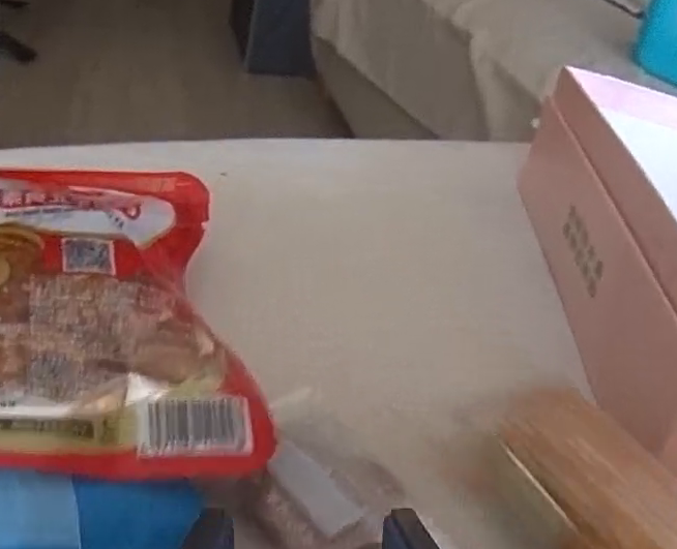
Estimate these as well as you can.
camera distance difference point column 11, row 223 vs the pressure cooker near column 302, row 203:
can't see any pressure cooker
farther of point column 659, row 173 and point column 47, row 299:
point column 659, row 173
Distance (the red pouch near column 53, row 319, point column 563, row 36):
1015 mm
